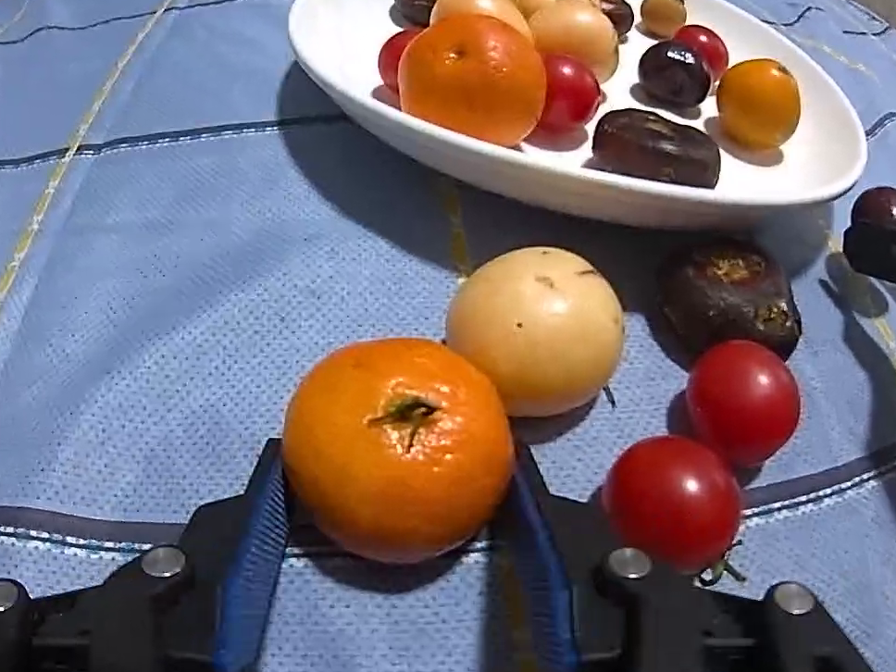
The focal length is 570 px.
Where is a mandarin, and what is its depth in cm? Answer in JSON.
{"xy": [396, 446], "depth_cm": 9.4}
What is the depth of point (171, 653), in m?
0.060
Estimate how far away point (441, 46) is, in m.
0.156
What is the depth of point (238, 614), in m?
0.072
